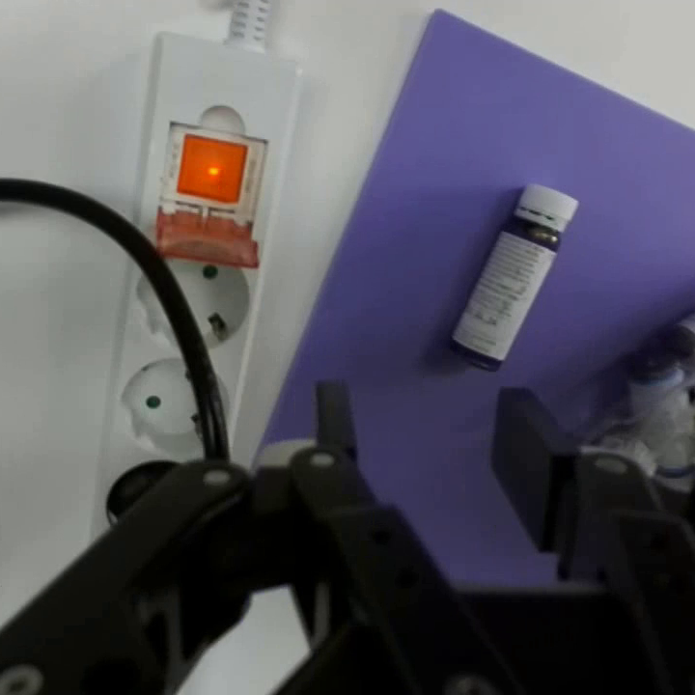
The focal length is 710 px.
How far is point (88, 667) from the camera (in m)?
0.08
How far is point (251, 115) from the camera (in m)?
0.23
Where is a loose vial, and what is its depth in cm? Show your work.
Position in the image: (509, 291)
Endpoints: (473, 359), (554, 189)
Apparent size = √((554 - 473)² + (359 - 189)²) = 188 px
Physical size ≈ 7.6 cm
Distance from the camera = focal length · physical size / apparent size = 710 · 7.6 / 188 = 28.7 cm
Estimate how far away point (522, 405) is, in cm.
15.4
